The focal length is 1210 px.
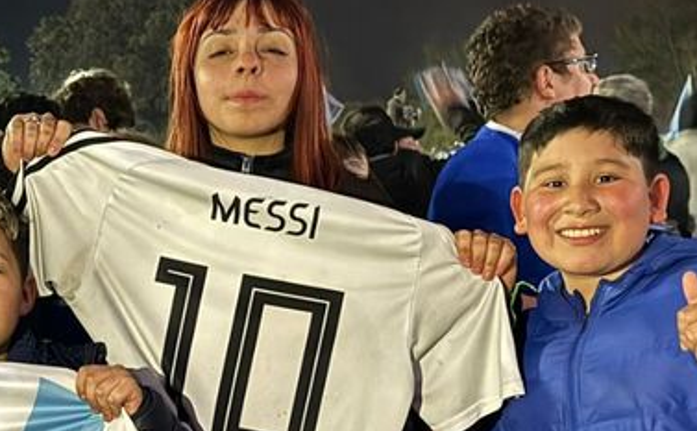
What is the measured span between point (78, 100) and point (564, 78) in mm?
1736

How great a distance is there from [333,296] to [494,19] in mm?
1559

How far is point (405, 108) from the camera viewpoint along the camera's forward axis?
7.51 meters

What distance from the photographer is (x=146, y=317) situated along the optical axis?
7.74 ft

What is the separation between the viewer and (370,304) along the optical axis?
2.35 metres

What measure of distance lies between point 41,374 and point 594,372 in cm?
100

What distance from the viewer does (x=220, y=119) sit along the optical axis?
243 cm

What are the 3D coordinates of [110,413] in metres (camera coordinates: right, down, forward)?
(-0.42, 0.35, 2.12)

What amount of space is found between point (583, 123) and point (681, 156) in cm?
381

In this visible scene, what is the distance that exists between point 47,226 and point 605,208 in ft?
3.59

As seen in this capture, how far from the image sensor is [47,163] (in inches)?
97.1

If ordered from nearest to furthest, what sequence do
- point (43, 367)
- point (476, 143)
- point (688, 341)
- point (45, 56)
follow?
point (688, 341), point (43, 367), point (476, 143), point (45, 56)

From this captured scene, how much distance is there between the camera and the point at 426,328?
7.71 ft

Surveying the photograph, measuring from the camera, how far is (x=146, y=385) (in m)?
2.15

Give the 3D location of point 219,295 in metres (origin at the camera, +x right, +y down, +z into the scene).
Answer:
(-0.25, 0.16, 2.36)

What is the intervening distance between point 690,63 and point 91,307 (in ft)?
33.5

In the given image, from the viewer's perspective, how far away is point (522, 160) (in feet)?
7.82

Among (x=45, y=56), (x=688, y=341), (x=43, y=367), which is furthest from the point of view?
(x=45, y=56)

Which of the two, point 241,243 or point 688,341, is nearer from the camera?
point 688,341

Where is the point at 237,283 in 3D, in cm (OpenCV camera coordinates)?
(-22, 13, 237)

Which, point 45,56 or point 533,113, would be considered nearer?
point 533,113

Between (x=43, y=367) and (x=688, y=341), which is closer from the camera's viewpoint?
(x=688, y=341)

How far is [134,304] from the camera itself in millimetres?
2373
